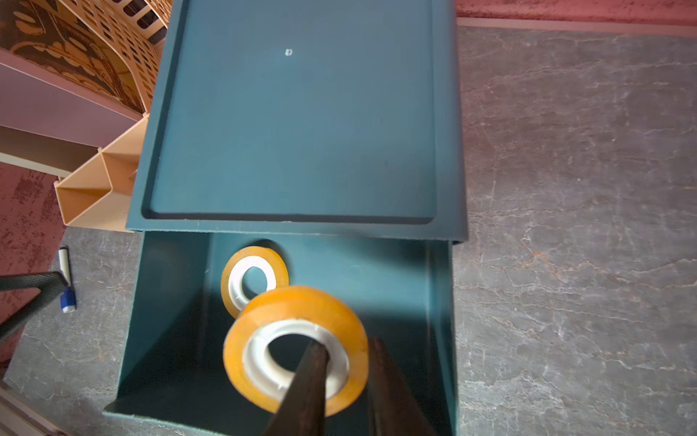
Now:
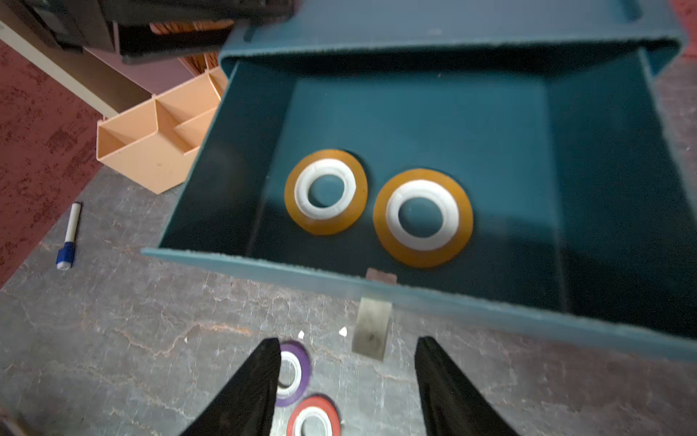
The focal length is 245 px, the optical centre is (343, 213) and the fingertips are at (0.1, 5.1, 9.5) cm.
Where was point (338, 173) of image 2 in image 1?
[260, 268]
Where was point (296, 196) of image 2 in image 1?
[230, 291]
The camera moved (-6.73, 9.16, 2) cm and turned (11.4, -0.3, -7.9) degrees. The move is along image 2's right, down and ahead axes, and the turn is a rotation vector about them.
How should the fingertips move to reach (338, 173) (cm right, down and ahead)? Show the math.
Match in image 1: (260, 268)
Lens distortion: small
With the camera's turn undone = (260, 268) rotated by (-11.4, 0.3, 7.9) degrees = (246, 309)
Disparity in y = 309 - 173 = 136 px
Pixels from centre = 309 - 213 = 96 px
Depth = (focal length × move down - pixels from centre × move ahead) / disparity = (245 × 9.16 - 96 × 2) / 136 = (2244.2 - 192) / 136 = 2052.2 / 136 = 15.1 cm
Right of the camera ≈ -0.3 cm
Down from the camera ≈ -2.3 cm
From the fingertips = (right, down, depth) - fingertips = (-0.3, -2.3, 15.1) - (0.1, 5.1, 9.5) = (-0.4, -7.4, 5.6) cm
Is that point where the fingertips would close? no
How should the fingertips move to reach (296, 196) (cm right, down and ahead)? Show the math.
Match in image 1: (230, 291)
Lens distortion: small
With the camera's turn undone = (230, 291) rotated by (-11.4, 0.3, 7.9) degrees = (208, 330)
Disparity in y = 330 - 196 = 134 px
Pixels from centre = 330 - 213 = 117 px
Depth = (focal length × move down - pixels from centre × move ahead) / disparity = (245 × 9.16 - 117 × 2) / 134 = (2244.2 - 234) / 134 = 2010.2 / 134 = 15.0 cm
Right of the camera = (x - centre x) × depth / focal length = (296 - 343) × 15.0 / 245 = -2.9 cm
Down from the camera = (y - centre y) × depth / focal length = (196 - 213) × 15.0 / 245 = -1.0 cm
From the fingertips = (right, down, depth) - fingertips = (-2.9, -1.0, 15.0) - (0.1, 5.1, 9.5) = (-3.0, -6.1, 5.5) cm
Is that point where the fingertips would close? no
